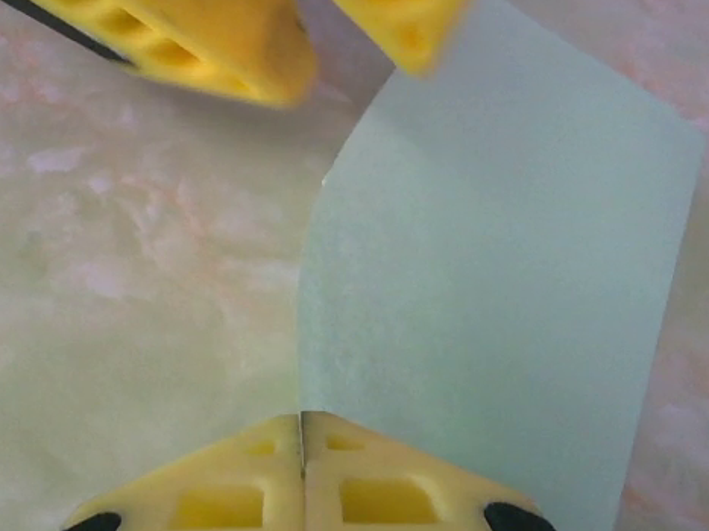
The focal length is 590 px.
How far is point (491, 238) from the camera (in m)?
0.165
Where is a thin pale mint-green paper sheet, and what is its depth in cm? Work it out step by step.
Pixel: (500, 217)
Edges: (335, 164), (655, 346)
Size in the image = sqrt((655 - 335)^2 + (346 - 164)^2) = 368 px
Physical size ≈ 10.0 cm
Depth = focal length * physical size / size in the image = 590 * 10.0 / 368 = 16.0 cm
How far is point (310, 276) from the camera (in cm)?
15.5
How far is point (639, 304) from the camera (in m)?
0.163
